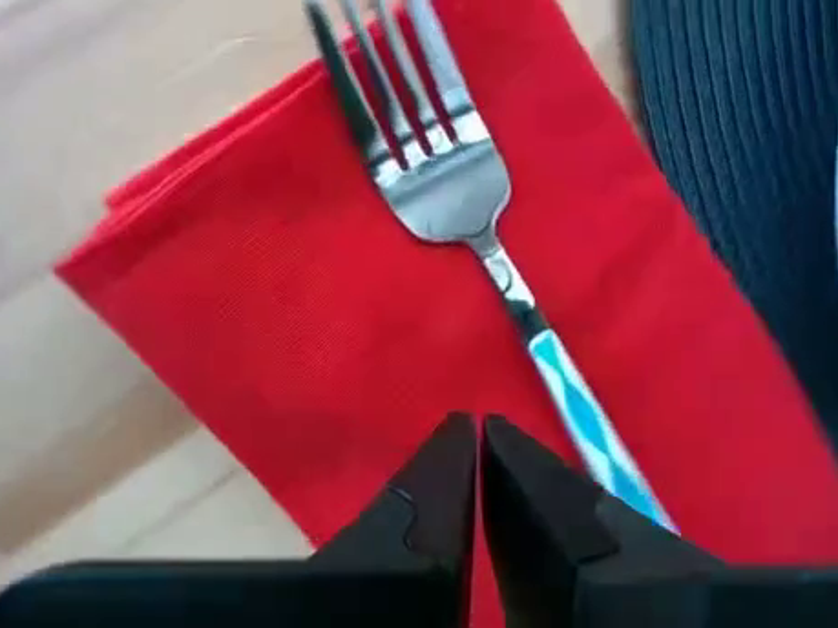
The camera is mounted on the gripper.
> If the camera swivels sideways, in which direction, right or left, is the blue-and-white handle @ 603,450 lost before it is ever centred?
Left.
> If something were placed exactly halfway between the fork @ 437,167 and the blue-and-white handle @ 603,450, would it appear to the left of the fork @ 437,167?
No.
